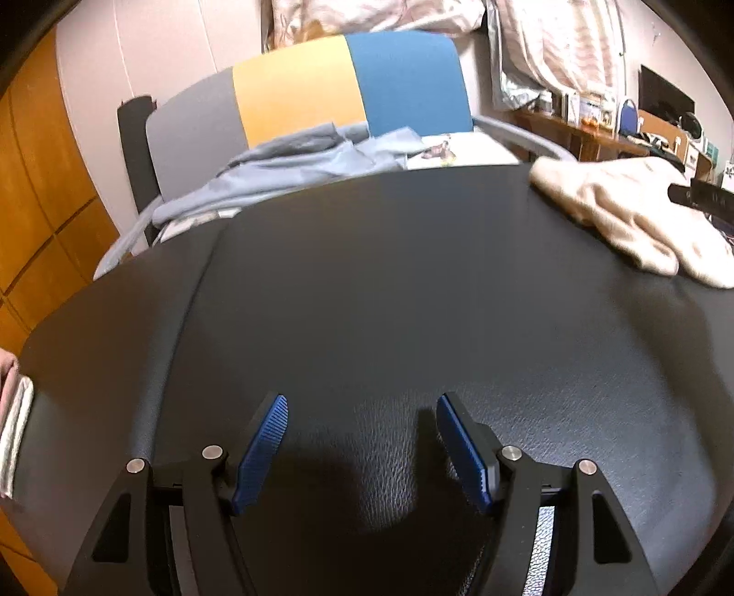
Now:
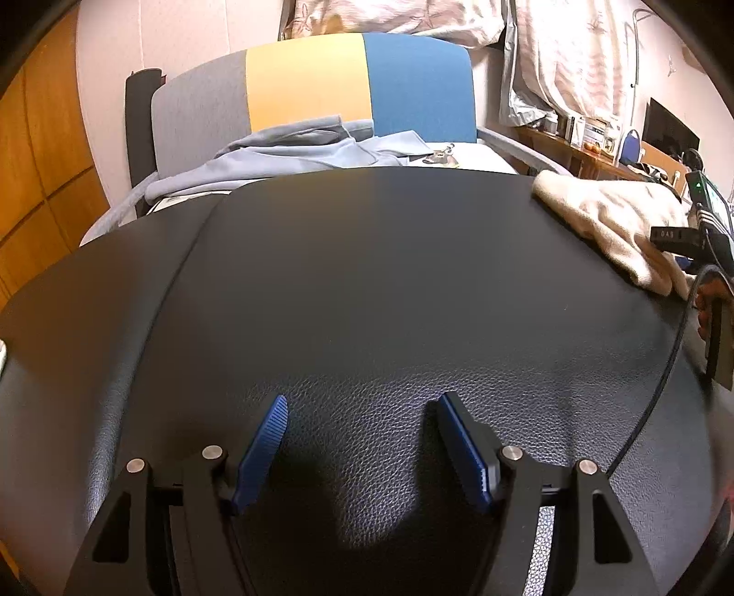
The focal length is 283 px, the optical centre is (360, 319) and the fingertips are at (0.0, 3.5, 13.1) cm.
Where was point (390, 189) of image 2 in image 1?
[387, 197]
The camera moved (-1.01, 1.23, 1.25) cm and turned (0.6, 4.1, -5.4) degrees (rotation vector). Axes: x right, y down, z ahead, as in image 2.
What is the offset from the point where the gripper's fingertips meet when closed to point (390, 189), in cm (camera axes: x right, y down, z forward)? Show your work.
Same point in image 1: (387, 197)
Lens distortion: too large to triangulate
Depth by eye: about 30.7 cm
Right of the camera: about 3.5 cm
Down from the camera: about -15.4 cm
Offset = (right, down, depth) - fingertips = (3.5, -15.4, 30.7) - (0.0, 3.5, 13.1) = (3.5, -18.9, 17.6) cm
Between the fingers? no
